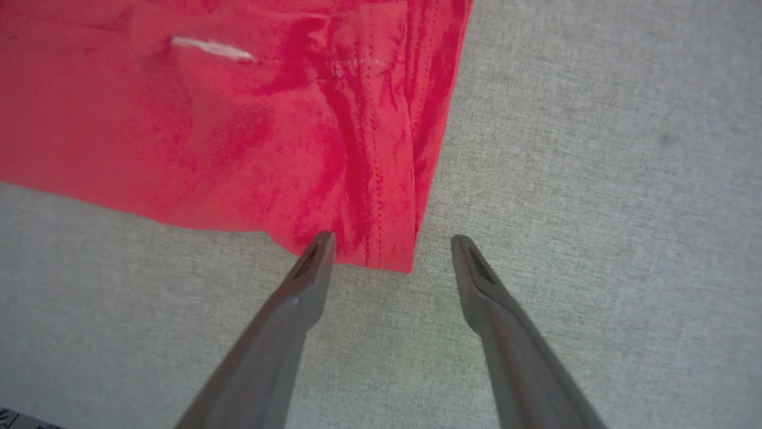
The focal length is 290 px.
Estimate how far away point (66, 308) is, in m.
0.12
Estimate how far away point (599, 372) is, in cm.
12.1
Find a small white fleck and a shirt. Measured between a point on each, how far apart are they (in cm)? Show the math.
Small white fleck: pixel (211, 48), depth: about 10.8 cm
Shirt: pixel (238, 131), depth: about 11.2 cm
Gap across the image: about 3.1 cm
Depth gap = 11.2 - 10.8 = 0.4 cm
Distance = sqrt(gap across the image^2 + depth gap^2) = sqrt(3.1^2 + 0.4^2) = 3.1 cm
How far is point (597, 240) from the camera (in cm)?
11.6
